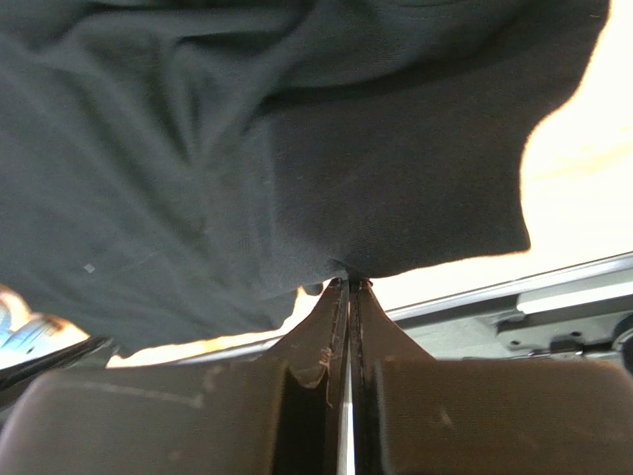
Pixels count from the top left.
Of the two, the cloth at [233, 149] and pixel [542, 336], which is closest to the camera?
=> the cloth at [233, 149]
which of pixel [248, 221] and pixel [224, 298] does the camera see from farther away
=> pixel [224, 298]
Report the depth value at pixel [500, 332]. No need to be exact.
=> 279 millimetres
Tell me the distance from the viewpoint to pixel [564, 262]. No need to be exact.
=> 221 millimetres
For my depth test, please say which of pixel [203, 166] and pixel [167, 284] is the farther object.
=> pixel [167, 284]
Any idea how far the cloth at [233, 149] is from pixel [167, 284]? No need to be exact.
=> 214 millimetres
